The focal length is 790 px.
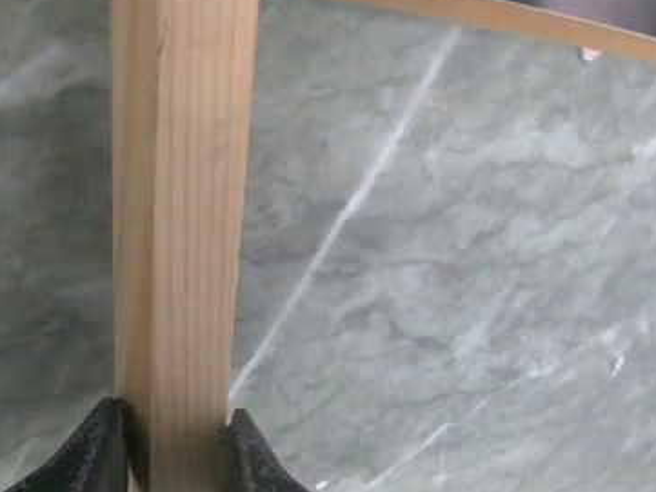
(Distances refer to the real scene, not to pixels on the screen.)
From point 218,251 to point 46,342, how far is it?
47 millimetres

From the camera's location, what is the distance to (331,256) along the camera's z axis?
180 mm

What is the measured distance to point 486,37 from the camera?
0.184 metres

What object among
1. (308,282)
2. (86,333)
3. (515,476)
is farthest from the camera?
(515,476)

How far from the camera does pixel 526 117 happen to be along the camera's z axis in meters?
0.203

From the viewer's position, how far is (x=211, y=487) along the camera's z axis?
0.131 m

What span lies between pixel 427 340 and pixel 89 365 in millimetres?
98

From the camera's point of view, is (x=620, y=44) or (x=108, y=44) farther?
(x=620, y=44)

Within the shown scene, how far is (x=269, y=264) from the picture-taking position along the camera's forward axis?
169 mm

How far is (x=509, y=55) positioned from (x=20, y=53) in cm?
11.4

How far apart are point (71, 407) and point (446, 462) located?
13.3cm

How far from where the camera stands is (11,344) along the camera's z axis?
0.137m

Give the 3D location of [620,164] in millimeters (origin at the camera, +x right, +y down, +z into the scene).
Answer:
(81, -22, 237)

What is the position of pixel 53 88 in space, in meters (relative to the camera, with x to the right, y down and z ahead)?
(-0.045, -0.026, 0.126)

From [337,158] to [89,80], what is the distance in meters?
0.058

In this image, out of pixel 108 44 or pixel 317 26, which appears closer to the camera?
pixel 108 44

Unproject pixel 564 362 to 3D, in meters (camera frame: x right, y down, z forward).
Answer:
(0.075, 0.038, 0.264)

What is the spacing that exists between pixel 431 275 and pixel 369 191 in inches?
1.41

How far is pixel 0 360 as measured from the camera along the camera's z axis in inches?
5.40

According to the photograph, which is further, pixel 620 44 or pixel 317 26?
pixel 620 44

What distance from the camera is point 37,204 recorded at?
131mm

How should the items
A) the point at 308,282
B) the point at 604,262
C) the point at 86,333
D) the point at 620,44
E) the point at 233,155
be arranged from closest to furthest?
the point at 233,155 → the point at 86,333 → the point at 308,282 → the point at 620,44 → the point at 604,262

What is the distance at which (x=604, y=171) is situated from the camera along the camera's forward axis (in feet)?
0.767
